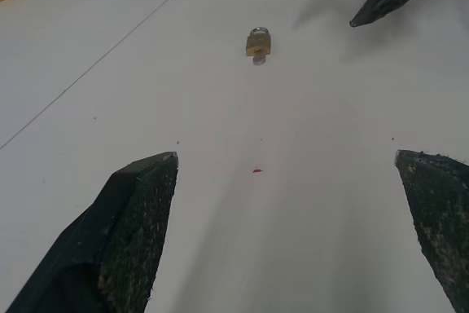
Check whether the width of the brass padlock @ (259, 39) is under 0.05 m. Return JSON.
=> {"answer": true}
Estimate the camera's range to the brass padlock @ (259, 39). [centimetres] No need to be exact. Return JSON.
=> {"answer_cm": 31}
